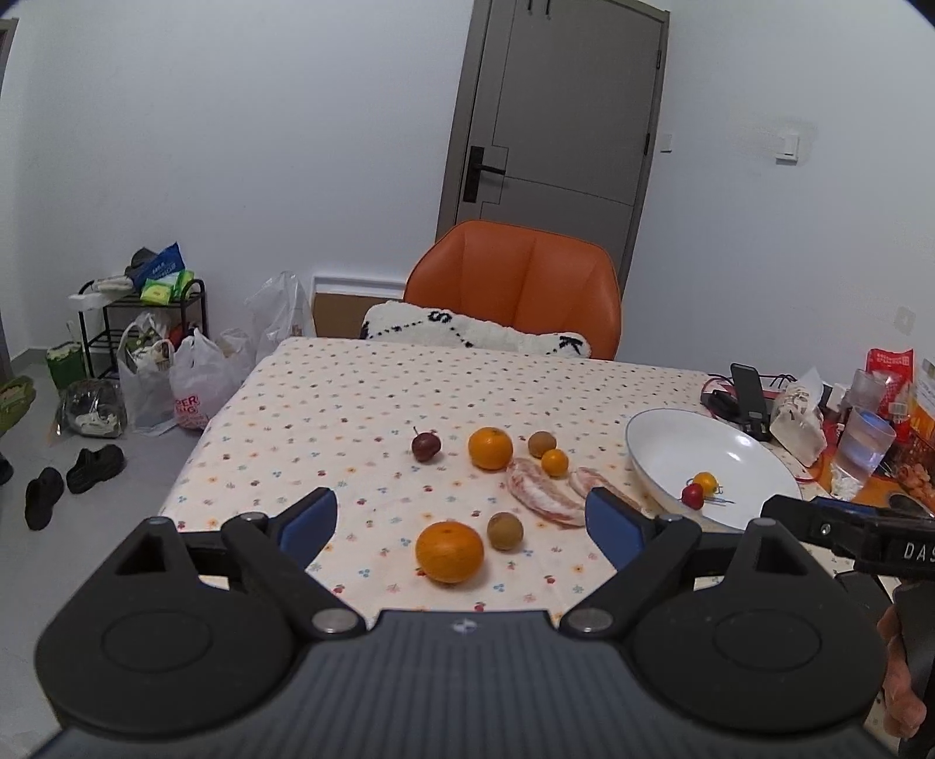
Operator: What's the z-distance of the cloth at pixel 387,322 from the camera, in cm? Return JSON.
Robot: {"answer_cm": 89.3}
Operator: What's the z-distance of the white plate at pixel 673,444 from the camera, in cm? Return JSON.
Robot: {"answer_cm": 44.4}
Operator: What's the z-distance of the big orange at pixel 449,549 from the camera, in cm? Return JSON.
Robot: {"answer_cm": 25.3}
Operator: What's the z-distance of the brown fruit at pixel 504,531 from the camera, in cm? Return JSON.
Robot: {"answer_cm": 29.5}
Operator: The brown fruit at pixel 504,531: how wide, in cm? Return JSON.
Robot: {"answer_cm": 2.6}
